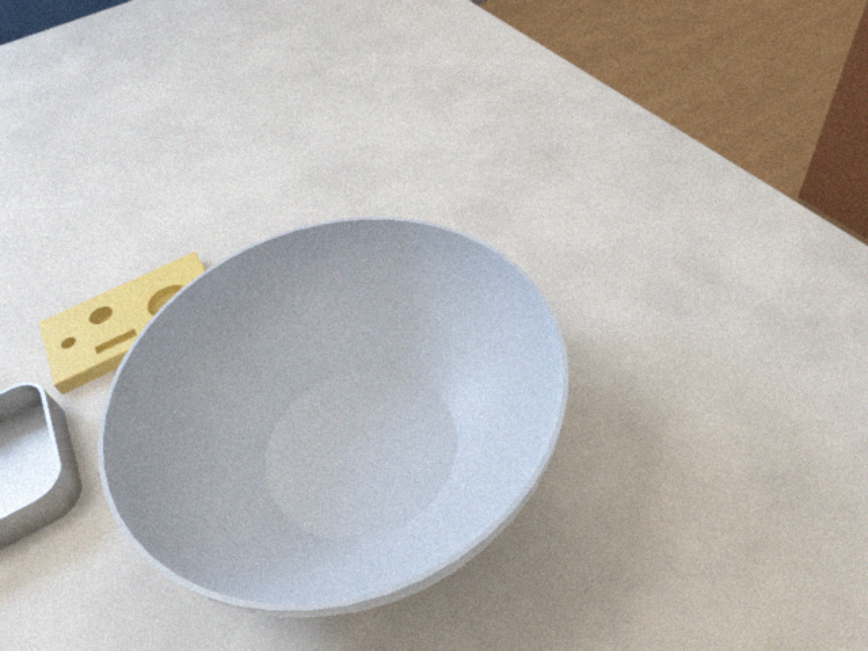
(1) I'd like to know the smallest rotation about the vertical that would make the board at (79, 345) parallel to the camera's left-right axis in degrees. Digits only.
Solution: 30
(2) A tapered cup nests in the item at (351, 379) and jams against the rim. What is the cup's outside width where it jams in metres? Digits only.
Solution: 0.173
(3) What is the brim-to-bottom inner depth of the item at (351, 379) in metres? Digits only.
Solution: 0.055
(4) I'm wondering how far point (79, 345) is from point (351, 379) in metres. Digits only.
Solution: 0.151
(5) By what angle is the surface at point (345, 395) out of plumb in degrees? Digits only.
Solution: 90
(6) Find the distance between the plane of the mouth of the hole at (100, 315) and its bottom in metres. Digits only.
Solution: 0.007
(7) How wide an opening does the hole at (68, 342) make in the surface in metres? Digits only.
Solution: 0.008
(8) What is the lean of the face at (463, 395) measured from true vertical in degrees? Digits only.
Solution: 57
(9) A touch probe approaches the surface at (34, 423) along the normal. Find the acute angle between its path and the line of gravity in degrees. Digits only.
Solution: 0
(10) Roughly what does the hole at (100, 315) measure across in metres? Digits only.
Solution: 0.013
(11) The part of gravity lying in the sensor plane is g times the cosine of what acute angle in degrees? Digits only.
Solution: 49
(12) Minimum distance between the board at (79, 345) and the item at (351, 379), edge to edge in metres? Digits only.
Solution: 0.050
